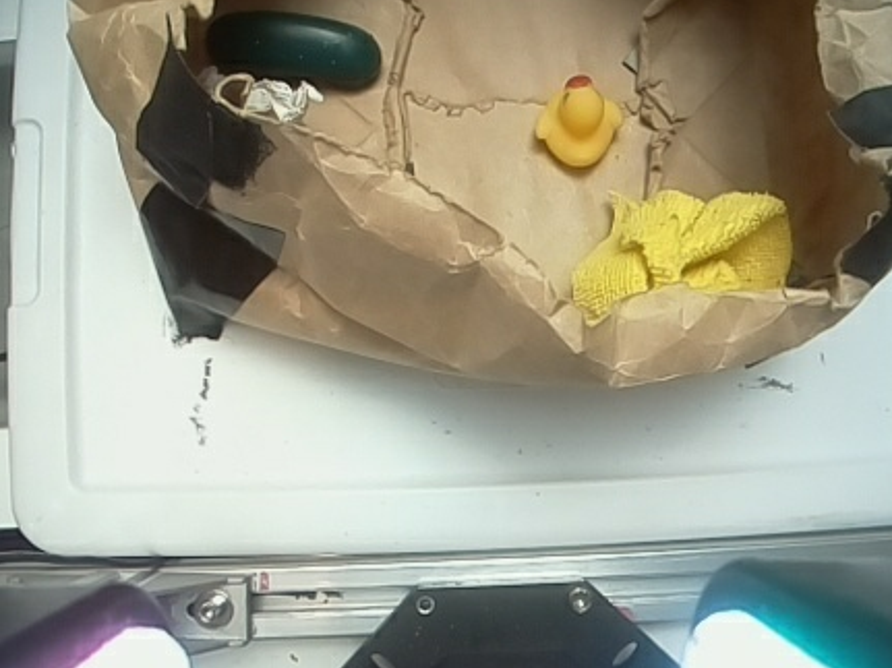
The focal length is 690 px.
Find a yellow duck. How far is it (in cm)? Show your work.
Pixel: (578, 125)
Edge pixels: (552, 97), (605, 149)
Apparent size = √((605 − 552)² + (149 − 97)²) = 74 px
Actual size ≈ 3.1 cm
Depth = focal length × actual size / apparent size = 690 × 3.1 / 74 = 28.9 cm
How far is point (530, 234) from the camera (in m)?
0.29
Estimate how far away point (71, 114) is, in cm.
29.4
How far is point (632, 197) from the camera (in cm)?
29.5
